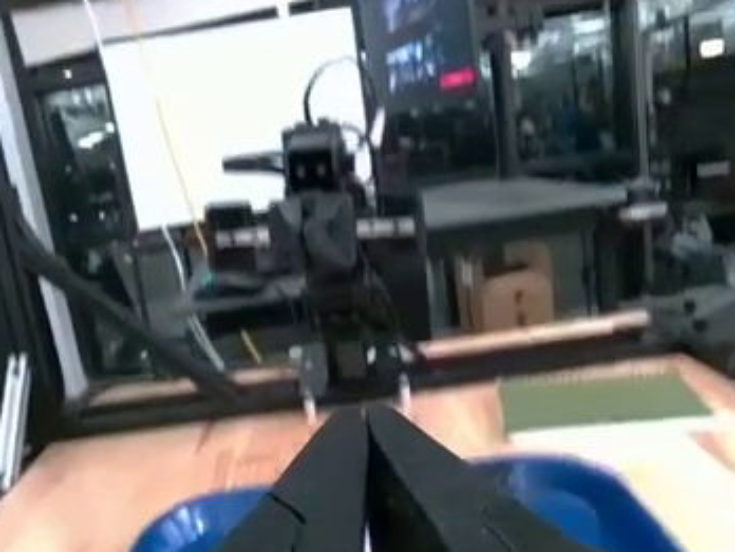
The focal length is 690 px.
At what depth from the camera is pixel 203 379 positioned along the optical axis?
0.757 metres

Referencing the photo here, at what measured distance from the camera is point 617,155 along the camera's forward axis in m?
3.606

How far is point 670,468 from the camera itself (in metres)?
0.542

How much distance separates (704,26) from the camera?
348.2cm

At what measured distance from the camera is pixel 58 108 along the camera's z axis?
3310 mm

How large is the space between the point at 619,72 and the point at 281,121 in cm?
172.1

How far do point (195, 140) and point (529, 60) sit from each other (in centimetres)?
171.7

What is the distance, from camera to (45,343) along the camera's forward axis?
73.0 centimetres

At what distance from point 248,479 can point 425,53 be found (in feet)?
2.992

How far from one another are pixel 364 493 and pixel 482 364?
730mm

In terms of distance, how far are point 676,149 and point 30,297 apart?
1995mm

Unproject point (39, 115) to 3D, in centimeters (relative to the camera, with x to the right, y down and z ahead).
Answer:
(-163.9, -80.1, 332.0)

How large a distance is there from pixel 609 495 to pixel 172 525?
12.50 inches

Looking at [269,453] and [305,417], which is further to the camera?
[305,417]

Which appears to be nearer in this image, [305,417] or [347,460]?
[347,460]

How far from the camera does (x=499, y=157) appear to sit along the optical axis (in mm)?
1616

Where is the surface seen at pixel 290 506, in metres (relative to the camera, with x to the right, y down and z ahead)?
(-0.008, 0.024, 0.069)

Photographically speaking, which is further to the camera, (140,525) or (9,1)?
(9,1)

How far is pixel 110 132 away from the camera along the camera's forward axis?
294.8 cm

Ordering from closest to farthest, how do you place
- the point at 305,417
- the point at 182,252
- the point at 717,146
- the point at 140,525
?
the point at 140,525 → the point at 305,417 → the point at 717,146 → the point at 182,252

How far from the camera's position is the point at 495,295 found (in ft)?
10.832

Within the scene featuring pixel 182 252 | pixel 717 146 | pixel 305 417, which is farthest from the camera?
pixel 182 252

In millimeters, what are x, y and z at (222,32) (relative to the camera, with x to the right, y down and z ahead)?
(-619, -1026, 2915)
